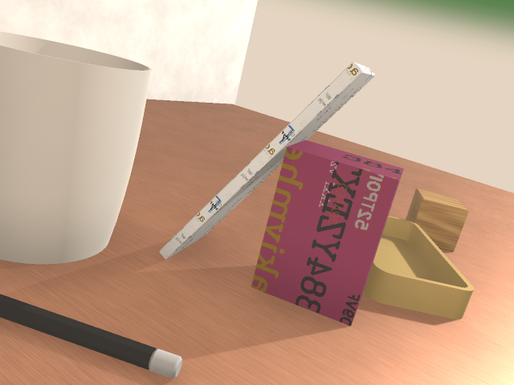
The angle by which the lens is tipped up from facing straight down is 74°.
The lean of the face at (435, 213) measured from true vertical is 0°.
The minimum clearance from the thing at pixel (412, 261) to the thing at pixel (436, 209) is 1.3 centimeters.
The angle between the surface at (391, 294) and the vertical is 0°.
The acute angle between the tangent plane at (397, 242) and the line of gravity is 89°.
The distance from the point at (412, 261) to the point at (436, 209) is 7.6 centimeters.
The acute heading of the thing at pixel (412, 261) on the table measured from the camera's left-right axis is 89°.
